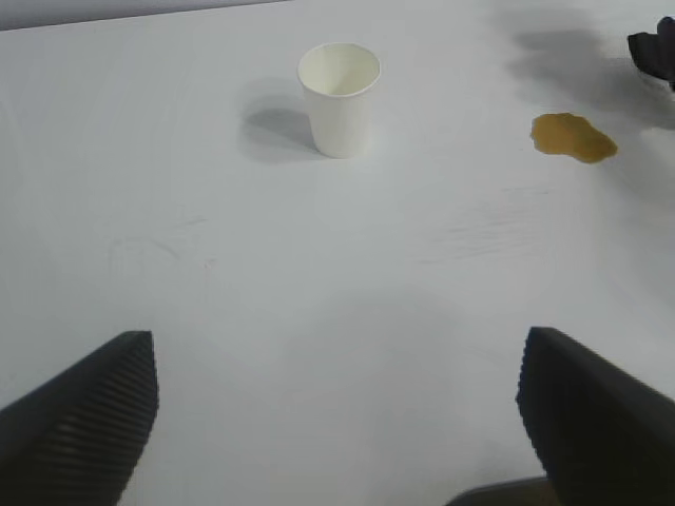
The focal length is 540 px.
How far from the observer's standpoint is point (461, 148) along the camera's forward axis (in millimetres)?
515

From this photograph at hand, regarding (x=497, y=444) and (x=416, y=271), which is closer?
(x=497, y=444)

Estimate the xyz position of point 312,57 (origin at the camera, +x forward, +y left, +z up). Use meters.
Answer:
(0.477, 0.028, 0.160)

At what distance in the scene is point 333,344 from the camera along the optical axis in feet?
1.287

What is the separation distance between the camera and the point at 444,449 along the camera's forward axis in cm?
34.7

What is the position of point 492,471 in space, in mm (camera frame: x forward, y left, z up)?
(338, -91, -144)

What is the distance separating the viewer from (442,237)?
0.450 metres

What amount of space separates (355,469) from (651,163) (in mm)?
379

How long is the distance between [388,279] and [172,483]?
20.4 centimetres

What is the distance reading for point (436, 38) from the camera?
0.625m

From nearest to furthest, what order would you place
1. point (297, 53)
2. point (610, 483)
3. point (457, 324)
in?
point (610, 483), point (457, 324), point (297, 53)

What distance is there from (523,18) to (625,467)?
0.658 metres

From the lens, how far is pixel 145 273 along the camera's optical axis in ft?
1.419

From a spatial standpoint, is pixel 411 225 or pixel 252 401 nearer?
pixel 252 401

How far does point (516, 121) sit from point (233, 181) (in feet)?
0.917

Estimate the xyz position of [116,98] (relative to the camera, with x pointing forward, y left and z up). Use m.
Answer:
(0.566, 0.236, 0.146)

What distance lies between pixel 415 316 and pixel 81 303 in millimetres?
253

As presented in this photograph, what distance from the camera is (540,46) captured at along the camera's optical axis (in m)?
0.611

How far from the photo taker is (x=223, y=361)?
1.266ft

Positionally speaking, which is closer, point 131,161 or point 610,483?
point 610,483

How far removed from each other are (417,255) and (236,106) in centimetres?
25.4

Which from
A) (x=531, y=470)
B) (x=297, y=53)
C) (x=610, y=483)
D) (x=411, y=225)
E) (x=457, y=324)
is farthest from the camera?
(x=297, y=53)

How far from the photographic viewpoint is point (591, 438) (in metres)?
0.096
